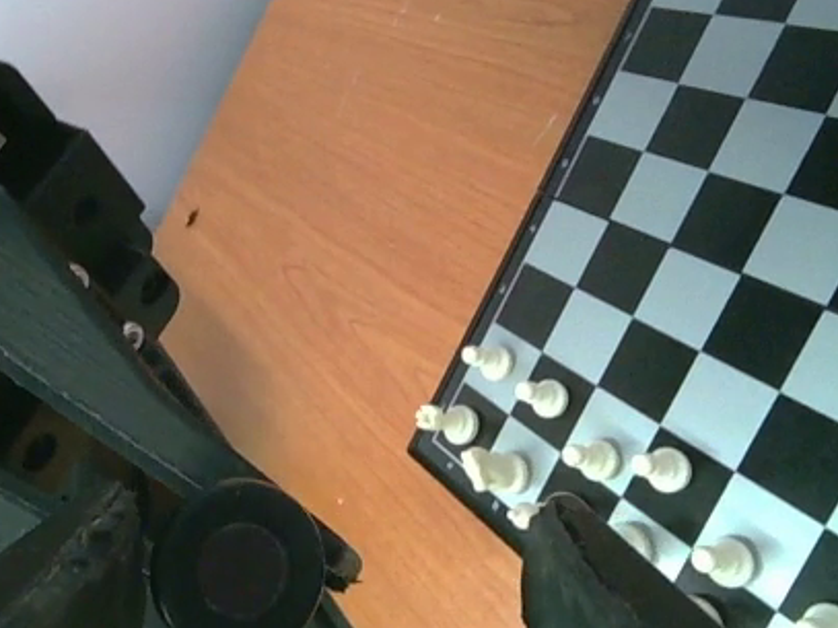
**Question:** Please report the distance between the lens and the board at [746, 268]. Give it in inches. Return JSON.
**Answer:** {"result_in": 11.6}

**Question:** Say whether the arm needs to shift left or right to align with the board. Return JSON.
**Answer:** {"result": "right"}

